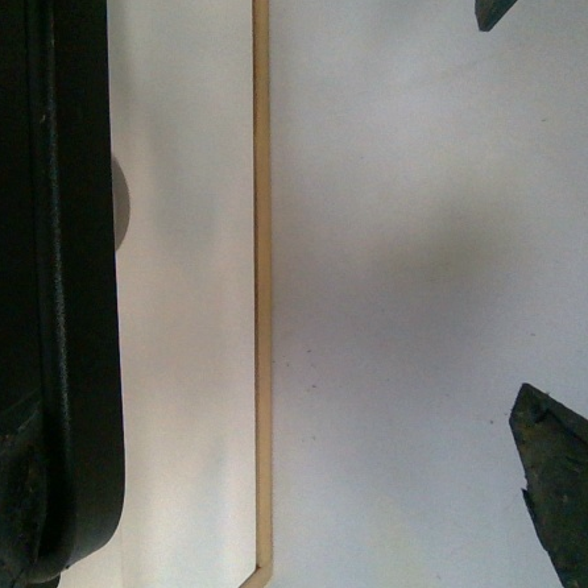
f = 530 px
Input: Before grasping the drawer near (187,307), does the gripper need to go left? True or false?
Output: true
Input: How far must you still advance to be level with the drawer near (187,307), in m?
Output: Measured along the approach axis, the fingertips are short of the drawer near (187,307) by 0.086 m.
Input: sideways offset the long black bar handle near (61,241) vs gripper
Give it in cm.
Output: The lateral move that lines the hand up with the long black bar handle near (61,241) is 3.8 cm to the left.
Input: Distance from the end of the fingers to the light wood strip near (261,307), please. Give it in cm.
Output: The light wood strip near (261,307) lies roughly 13.9 cm from the fingertips.
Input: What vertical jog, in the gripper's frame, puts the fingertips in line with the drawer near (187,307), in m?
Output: The TCP, moving up or down in the end effector's frame to center on the drawer near (187,307), needs to go 0.032 m down.
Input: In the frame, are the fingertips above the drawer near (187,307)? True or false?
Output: False.
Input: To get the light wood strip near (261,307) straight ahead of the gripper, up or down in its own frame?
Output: To aim directly at the light wood strip near (261,307), the end effector must shift, in its own frame, down.
